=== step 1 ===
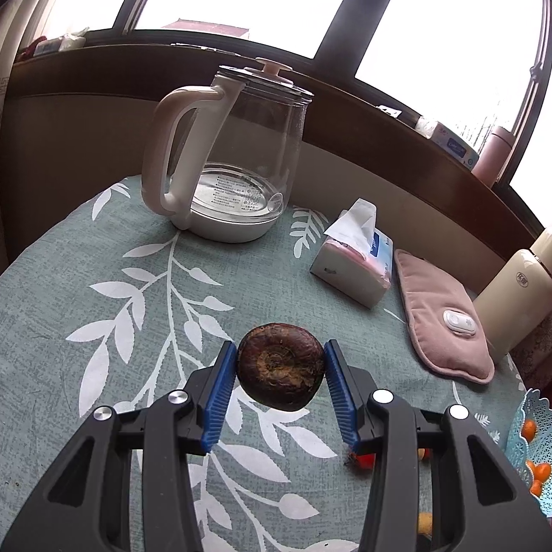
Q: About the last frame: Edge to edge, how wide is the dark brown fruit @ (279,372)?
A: 3.9 centimetres.
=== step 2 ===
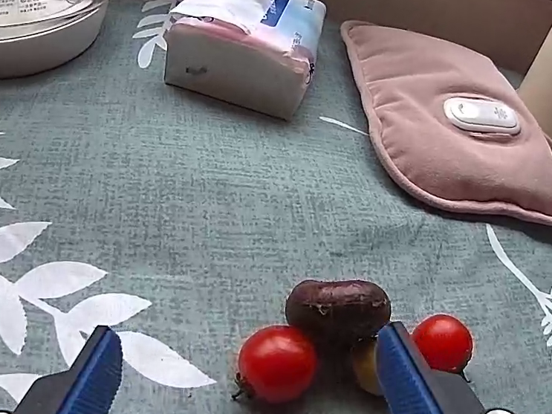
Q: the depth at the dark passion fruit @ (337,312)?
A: 15.9 centimetres.
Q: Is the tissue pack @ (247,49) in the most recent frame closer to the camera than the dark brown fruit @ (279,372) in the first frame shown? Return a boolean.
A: False
